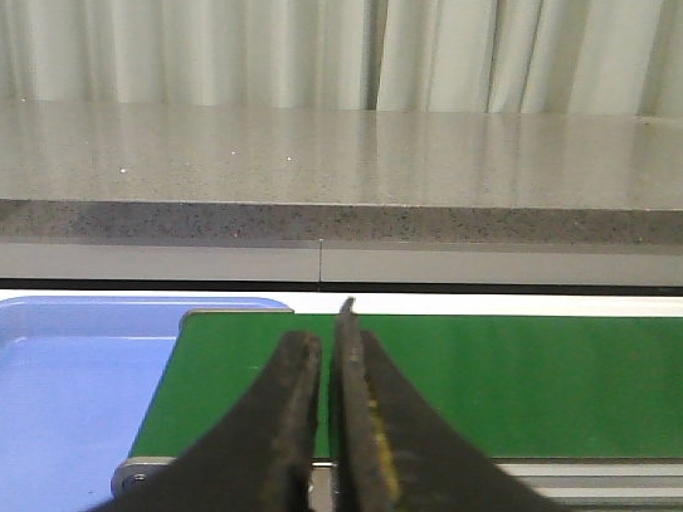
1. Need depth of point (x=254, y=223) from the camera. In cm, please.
60.0
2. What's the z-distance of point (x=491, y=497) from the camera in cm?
6.5
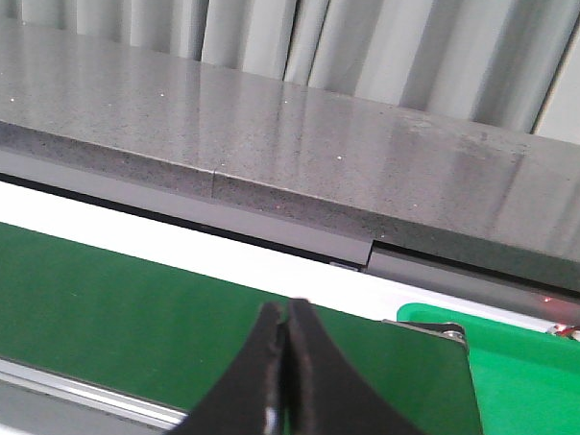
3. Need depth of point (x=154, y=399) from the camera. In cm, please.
32.5
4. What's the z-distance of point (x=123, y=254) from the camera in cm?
45.6
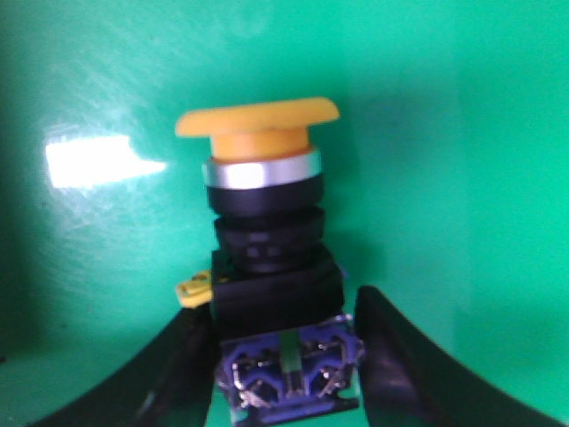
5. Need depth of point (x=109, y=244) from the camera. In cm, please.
12.4
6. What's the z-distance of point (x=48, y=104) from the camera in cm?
11.5
